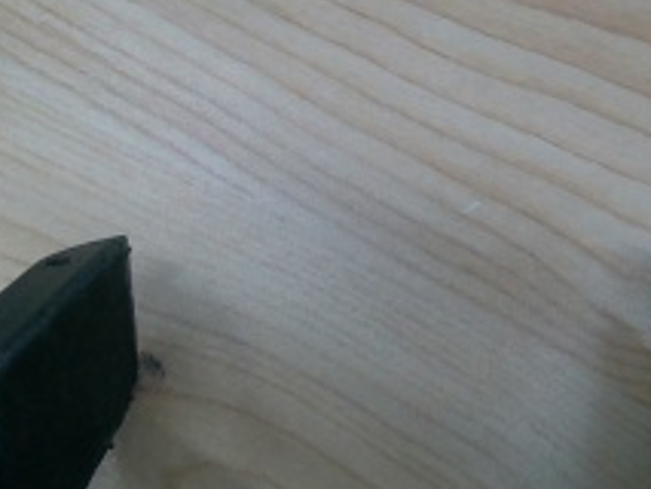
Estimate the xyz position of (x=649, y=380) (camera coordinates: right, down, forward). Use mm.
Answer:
(50, 21, 101)

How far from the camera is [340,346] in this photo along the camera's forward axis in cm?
10.4

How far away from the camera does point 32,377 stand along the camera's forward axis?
65 millimetres

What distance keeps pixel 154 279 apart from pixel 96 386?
0.033 m

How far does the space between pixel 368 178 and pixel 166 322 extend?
0.043m

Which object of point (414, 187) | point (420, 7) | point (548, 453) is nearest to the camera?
point (548, 453)

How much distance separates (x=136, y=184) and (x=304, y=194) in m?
0.030

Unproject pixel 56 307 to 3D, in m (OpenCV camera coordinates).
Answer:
(-0.028, 0.007, 0.071)

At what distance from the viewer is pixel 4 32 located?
0.137m

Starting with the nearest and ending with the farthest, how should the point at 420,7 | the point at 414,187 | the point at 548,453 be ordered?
the point at 548,453 → the point at 414,187 → the point at 420,7

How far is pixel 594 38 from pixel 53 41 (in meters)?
0.109

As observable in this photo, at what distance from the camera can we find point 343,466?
0.096 m

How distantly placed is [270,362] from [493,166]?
53 millimetres

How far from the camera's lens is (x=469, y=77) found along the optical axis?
128mm

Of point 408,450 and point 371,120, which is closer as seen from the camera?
point 408,450

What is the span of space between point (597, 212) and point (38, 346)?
9.1cm

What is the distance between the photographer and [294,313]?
10.7cm

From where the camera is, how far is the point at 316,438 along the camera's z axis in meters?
0.098

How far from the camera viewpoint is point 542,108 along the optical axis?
12.5 centimetres

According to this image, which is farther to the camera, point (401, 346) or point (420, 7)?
point (420, 7)

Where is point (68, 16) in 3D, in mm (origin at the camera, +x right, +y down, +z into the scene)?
(-53, -47, 138)

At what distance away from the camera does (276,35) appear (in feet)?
0.442

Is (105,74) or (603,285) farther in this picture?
(105,74)
